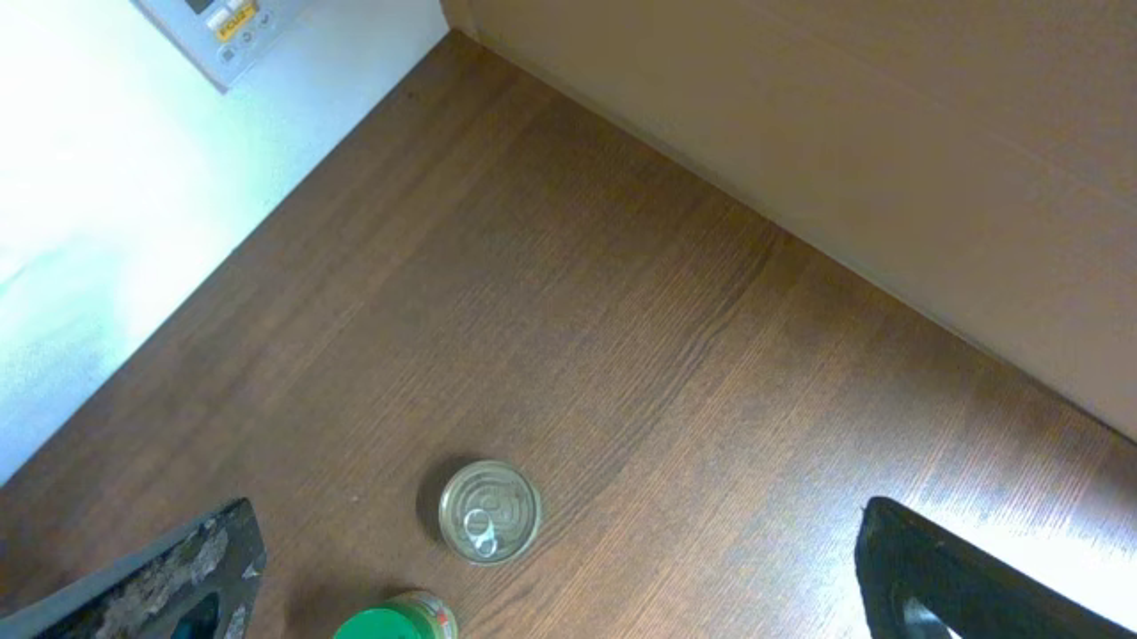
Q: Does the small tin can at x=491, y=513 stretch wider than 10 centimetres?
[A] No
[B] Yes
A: [A] No
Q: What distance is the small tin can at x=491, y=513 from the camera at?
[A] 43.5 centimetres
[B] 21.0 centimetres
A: [A] 43.5 centimetres
